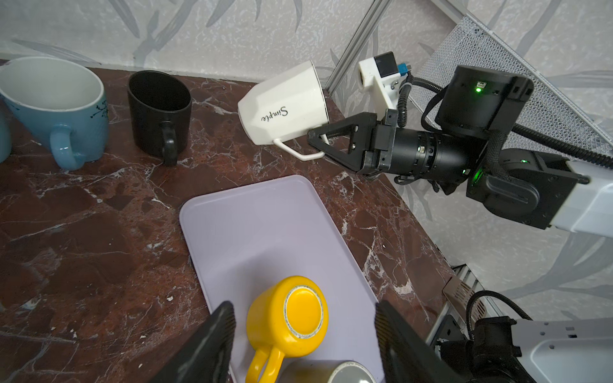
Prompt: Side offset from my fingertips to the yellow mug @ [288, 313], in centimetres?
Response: left by 1.7 centimetres

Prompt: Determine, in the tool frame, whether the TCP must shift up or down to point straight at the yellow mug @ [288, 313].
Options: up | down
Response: down

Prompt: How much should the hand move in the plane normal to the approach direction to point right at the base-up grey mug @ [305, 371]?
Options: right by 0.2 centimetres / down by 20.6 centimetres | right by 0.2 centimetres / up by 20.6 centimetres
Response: right by 0.2 centimetres / down by 20.6 centimetres

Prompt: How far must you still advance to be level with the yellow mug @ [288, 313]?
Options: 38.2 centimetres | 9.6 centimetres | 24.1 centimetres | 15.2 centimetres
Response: 9.6 centimetres

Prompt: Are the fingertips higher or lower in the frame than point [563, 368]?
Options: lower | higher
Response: higher

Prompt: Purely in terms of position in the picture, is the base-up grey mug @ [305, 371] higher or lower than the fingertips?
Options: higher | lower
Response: lower

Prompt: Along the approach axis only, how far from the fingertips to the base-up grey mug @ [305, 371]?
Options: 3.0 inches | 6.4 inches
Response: 3.0 inches

